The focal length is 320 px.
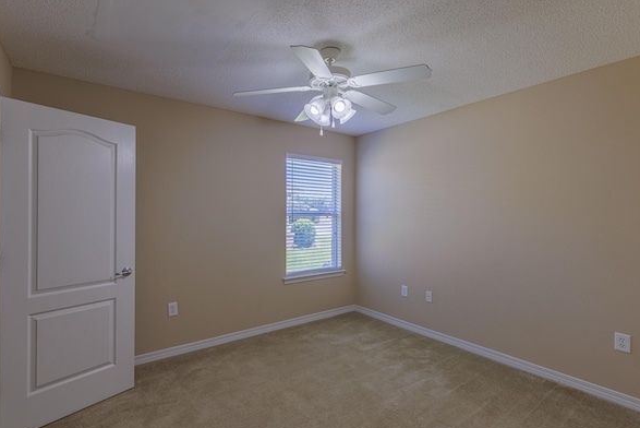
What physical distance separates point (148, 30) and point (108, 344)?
7.07 ft

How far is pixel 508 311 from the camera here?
9.68ft

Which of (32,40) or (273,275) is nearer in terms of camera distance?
(32,40)

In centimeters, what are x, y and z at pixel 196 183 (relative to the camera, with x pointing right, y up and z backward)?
(-122, 29, -314)

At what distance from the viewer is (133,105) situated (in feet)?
9.17

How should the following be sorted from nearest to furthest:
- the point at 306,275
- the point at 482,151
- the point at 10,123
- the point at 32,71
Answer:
the point at 10,123
the point at 32,71
the point at 482,151
the point at 306,275

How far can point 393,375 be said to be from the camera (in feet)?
8.88

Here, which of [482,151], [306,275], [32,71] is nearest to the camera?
[32,71]

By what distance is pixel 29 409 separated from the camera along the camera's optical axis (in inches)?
76.3

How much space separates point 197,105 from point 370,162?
2.21 meters

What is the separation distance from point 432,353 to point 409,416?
110cm

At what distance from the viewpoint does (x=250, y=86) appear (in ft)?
8.87

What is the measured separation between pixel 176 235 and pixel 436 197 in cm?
270

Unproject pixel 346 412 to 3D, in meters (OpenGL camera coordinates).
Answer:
(0.18, -1.35, -2.20)

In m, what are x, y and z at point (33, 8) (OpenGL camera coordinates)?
(-1.54, 1.11, -1.69)

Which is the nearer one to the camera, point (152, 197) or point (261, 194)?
point (152, 197)

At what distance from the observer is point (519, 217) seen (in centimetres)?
288

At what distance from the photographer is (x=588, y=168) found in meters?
2.50

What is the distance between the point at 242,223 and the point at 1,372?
6.86ft

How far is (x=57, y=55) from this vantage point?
2.17m

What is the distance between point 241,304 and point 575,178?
10.5 ft

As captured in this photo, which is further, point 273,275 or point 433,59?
point 273,275

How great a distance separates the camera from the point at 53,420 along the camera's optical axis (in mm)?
2029
